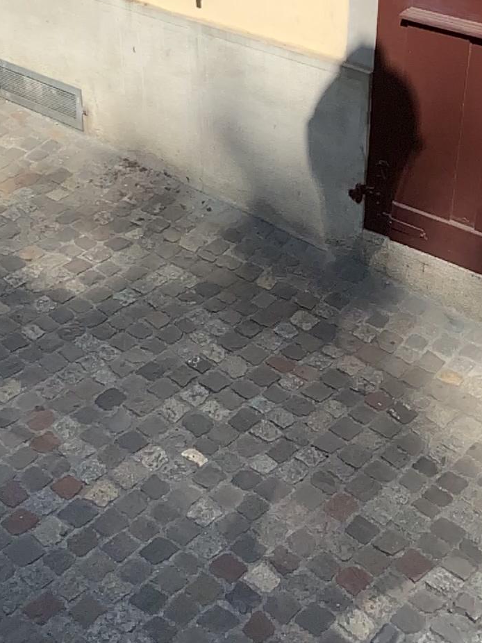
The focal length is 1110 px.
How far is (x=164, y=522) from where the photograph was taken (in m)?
3.60

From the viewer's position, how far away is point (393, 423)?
13.1 ft

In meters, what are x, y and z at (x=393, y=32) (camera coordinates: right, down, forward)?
(0.56, -1.06, 4.01)

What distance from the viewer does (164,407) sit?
403cm

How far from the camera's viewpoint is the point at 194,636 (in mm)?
3241

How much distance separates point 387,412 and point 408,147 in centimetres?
103

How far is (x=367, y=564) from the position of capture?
11.4 ft

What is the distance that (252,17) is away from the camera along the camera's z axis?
443 cm

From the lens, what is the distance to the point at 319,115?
14.5 feet

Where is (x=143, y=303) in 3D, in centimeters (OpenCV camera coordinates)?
(-40, -7, 450)

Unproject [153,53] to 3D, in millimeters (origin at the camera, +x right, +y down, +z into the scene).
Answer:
(-392, -1200, 4910)

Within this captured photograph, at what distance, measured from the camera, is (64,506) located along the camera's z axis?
11.9 ft

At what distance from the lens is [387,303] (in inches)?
179
